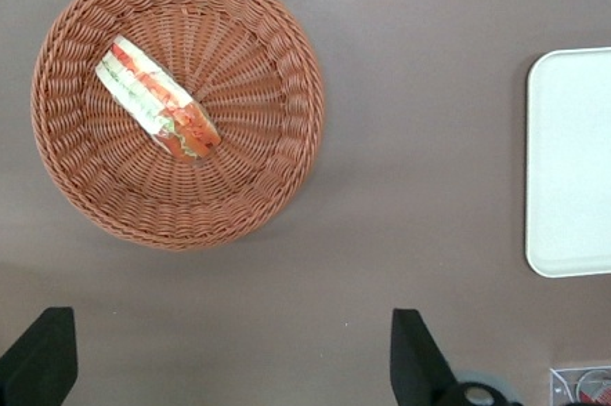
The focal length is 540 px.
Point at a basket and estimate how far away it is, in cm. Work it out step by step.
Location: (226, 40)
Edge pixels: (32, 104), (322, 104)
Size in the image = 322 − 32 = 290 px
Real size ≈ 29.0 cm
Depth = focal length × real size / size in the image = 540 × 29.0 / 290 = 54.0 cm
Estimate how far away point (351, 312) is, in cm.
63.9
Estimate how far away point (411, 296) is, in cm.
63.7
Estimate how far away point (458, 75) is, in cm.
59.7
